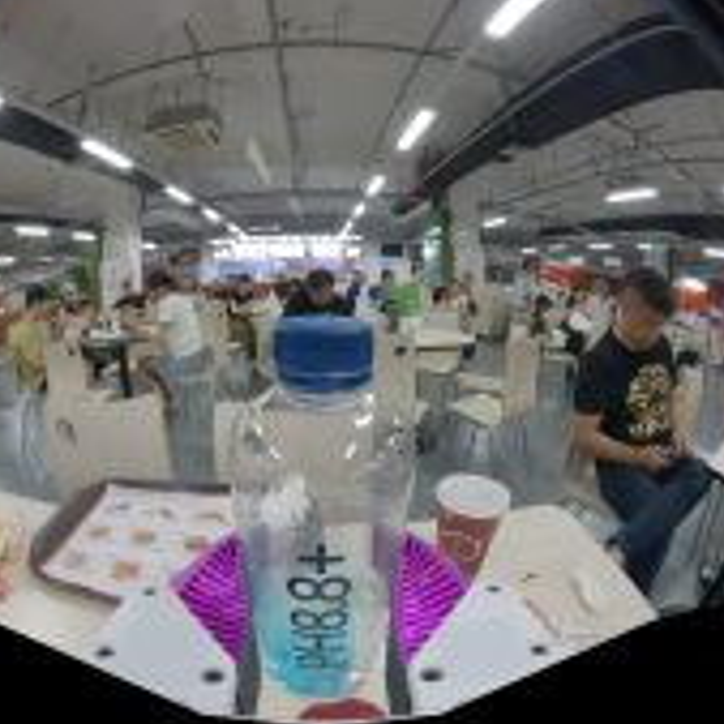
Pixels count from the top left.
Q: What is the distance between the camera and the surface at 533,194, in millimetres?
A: Approximately 6120 mm
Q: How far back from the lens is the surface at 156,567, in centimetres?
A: Approximately 37.7 cm
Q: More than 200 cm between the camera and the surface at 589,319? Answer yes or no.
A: Yes
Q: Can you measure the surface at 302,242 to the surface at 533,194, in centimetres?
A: Approximately 466.5 cm
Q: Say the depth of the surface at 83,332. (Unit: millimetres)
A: Approximately 2261 mm
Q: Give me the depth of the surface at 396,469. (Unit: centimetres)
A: Approximately 9.3 cm
